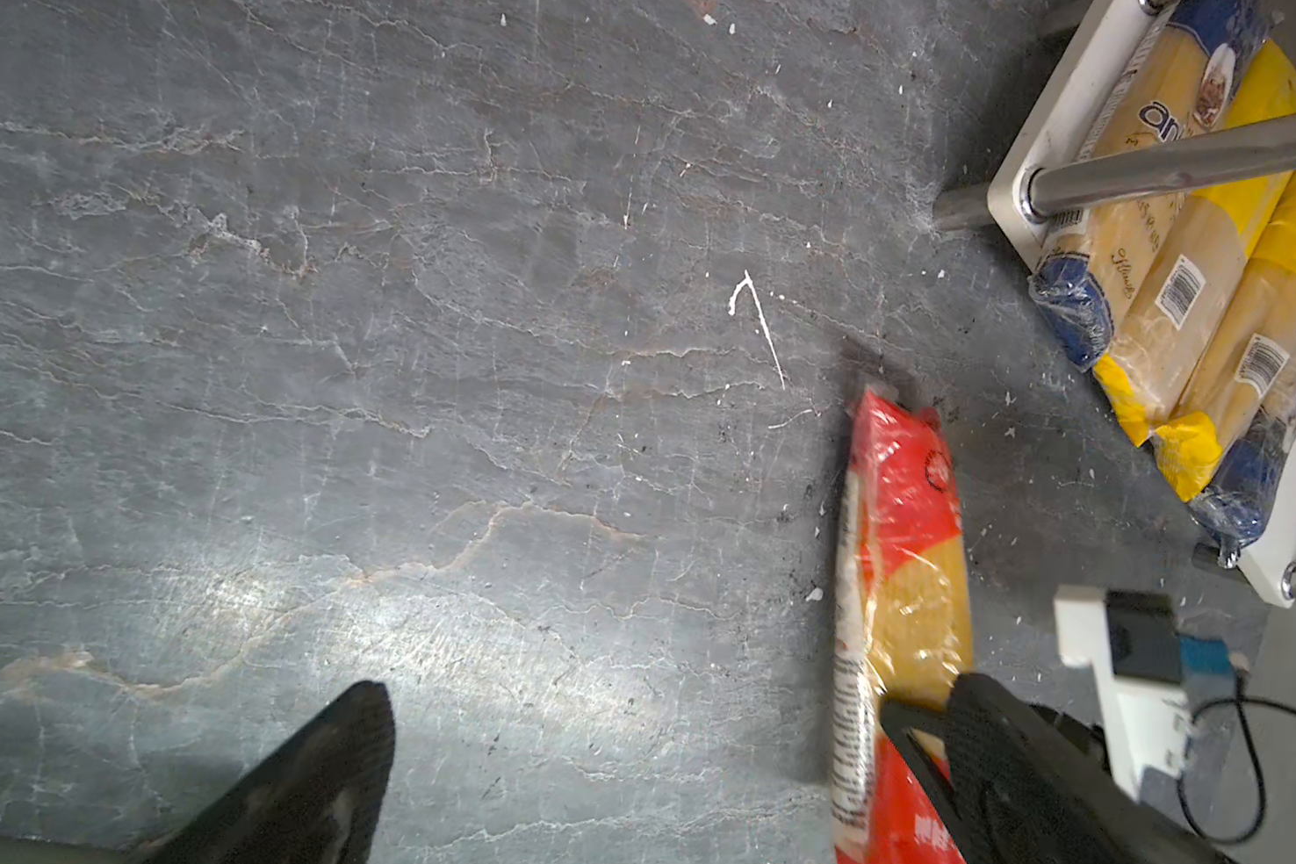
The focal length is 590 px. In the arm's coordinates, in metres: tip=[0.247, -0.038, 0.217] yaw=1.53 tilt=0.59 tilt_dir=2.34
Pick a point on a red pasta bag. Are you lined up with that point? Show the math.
Red pasta bag: pixel (905, 620)
Going straight down, the gripper lands at: (484, 472)
Gap right in the image ≈ 0.218 m
Gap up in the image ≈ -0.088 m
Image right, in the arm's axes = (cos(yaw), sin(yaw)) = (cos(1.53), sin(1.53)) = (0.041, 0.999)
Image up, in the arm's axes = (-sin(yaw), cos(yaw)) = (-0.999, 0.041)
Move = gap right × image right + gap up × image up = 0.218 × (0.041, 0.999) + (-0.088) × (-0.999, 0.041) = (0.097, 0.214) m
Target = tip + move = (0.247, -0.038) + (0.097, 0.214) = (0.344, 0.176) m
Length of the move = √(0.097² + 0.214²) = 0.235 m
Lined up (within 0.02 m)? 0.235 ≥ 0.02, so no
